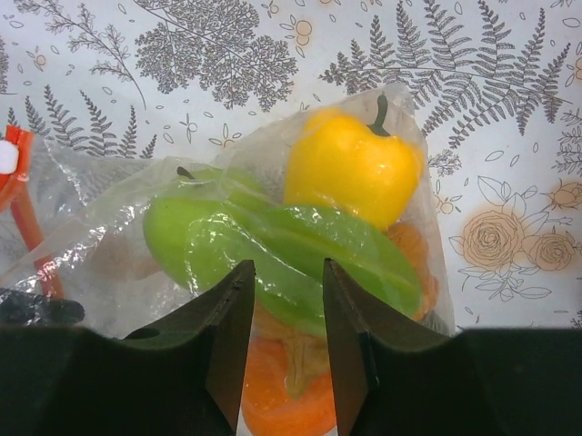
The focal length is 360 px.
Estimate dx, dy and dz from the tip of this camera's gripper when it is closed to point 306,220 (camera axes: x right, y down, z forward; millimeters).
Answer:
(9, -20, 30)

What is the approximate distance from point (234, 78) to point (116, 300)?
0.174 m

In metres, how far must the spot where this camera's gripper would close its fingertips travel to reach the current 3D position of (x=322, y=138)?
0.071

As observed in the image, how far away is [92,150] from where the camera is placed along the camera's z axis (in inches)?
10.82

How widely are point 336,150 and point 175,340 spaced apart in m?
0.133

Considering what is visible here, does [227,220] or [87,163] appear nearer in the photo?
[227,220]

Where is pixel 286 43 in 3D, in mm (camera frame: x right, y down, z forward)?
(-3, -124, 246)

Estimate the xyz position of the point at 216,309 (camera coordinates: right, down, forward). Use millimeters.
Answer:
(-19, 22, 91)

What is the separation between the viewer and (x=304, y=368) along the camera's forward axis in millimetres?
192

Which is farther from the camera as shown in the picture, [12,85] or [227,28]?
[12,85]

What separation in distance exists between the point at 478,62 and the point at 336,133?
129 mm

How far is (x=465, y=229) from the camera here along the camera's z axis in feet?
0.812

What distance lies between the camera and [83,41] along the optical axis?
0.867ft

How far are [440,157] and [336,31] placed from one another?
11.2cm

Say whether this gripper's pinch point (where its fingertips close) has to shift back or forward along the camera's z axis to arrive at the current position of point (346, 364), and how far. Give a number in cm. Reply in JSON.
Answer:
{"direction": "back", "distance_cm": 6.5}

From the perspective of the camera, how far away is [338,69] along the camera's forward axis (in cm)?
24.4

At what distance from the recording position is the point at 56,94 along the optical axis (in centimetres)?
27.3

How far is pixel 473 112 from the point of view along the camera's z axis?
0.237 metres

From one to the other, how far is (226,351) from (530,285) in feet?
0.800

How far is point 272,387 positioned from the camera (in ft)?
0.670

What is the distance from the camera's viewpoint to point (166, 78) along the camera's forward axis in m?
0.260

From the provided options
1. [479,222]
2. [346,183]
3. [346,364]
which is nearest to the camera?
[346,364]

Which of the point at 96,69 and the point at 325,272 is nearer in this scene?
the point at 325,272

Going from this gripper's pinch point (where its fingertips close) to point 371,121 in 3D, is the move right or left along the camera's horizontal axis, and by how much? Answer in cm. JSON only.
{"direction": "right", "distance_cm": 4.4}

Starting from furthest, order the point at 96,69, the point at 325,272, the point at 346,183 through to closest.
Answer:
the point at 96,69 → the point at 346,183 → the point at 325,272

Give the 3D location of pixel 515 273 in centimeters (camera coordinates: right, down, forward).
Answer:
(15.6, 3.6, 24.7)

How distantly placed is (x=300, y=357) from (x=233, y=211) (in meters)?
0.087
